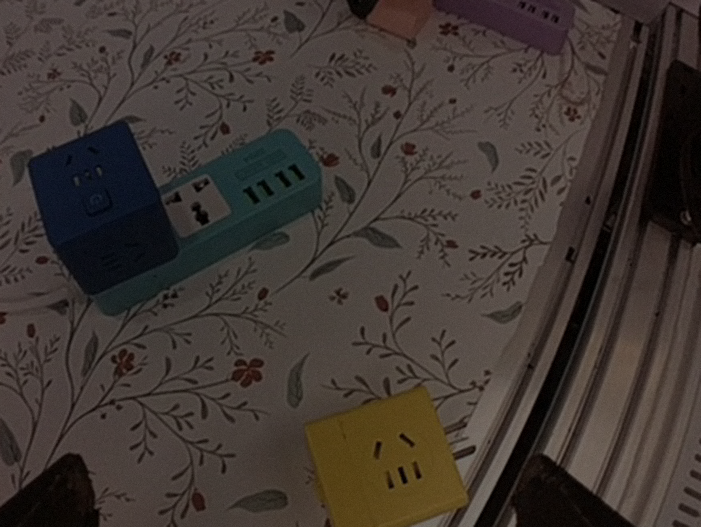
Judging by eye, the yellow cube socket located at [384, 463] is 228 mm from the camera.
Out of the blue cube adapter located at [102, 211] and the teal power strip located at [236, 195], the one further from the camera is the teal power strip.
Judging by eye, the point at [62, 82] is 390 mm from the camera.
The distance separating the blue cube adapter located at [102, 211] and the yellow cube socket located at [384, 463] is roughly 171 mm.
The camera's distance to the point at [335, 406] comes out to 296 mm.
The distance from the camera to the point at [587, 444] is 291 mm.
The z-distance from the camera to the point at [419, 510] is 220 mm.
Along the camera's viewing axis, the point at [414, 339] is 317 mm out.
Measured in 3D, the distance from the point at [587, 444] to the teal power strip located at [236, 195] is 254 mm.
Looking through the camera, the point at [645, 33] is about 494 mm away.
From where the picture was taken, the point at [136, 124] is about 374 mm away.
